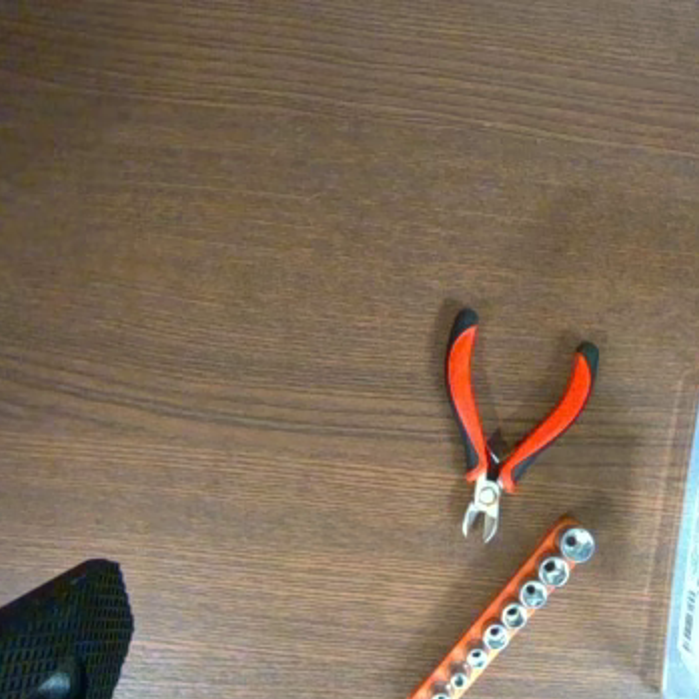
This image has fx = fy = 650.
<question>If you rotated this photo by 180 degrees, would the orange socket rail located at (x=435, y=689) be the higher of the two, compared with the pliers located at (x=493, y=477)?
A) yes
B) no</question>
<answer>A</answer>
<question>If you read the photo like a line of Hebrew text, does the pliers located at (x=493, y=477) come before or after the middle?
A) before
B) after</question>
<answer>A</answer>
